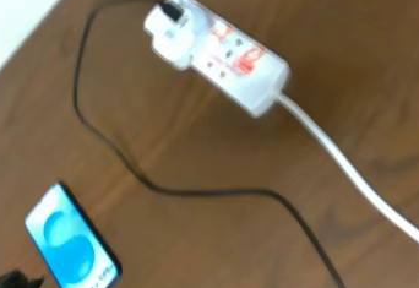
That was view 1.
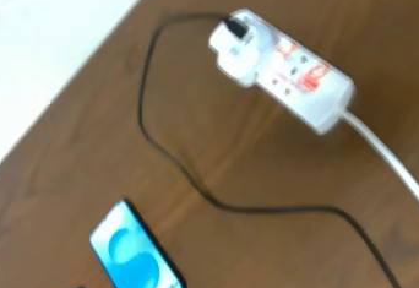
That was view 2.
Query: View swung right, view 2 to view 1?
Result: yes
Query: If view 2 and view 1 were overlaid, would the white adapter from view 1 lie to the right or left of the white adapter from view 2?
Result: left
